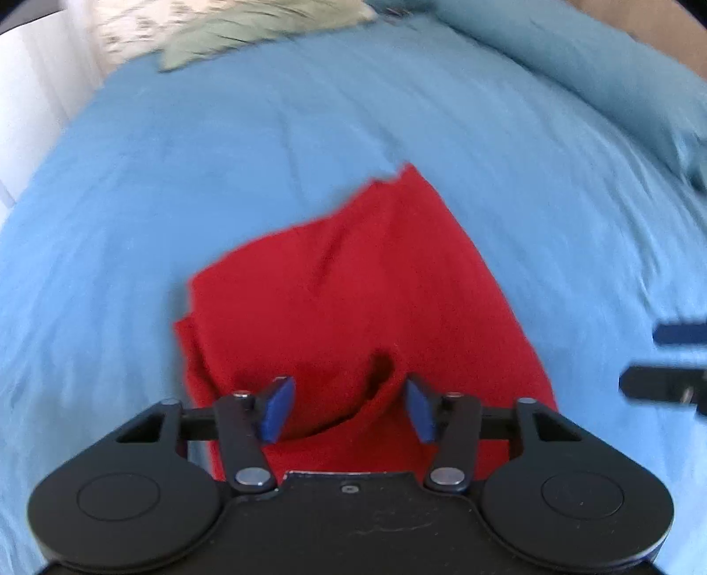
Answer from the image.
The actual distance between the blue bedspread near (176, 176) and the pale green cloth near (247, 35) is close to 0.702 m.
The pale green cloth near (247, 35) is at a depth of 0.656 m.
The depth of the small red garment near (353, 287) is 0.204 m.
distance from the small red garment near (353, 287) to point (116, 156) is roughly 0.473 m
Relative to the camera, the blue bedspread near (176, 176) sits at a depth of 0.330 m.
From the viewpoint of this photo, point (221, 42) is 0.647 m away.
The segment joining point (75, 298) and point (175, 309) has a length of 0.139 m.
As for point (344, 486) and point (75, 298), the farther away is point (75, 298).
